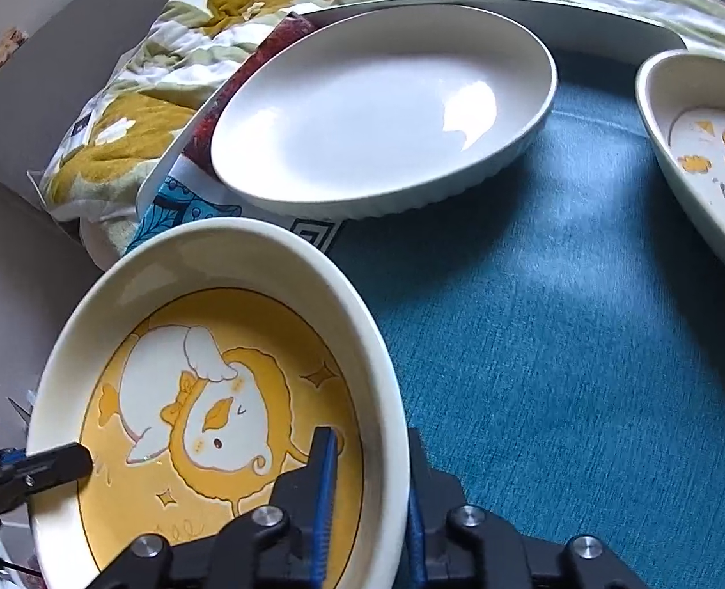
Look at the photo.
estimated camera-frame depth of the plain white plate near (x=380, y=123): 19.9cm
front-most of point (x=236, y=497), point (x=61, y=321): point (x=236, y=497)
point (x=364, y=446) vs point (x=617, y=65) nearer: point (x=364, y=446)
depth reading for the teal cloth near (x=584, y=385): 11.3cm
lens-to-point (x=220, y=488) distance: 13.0cm
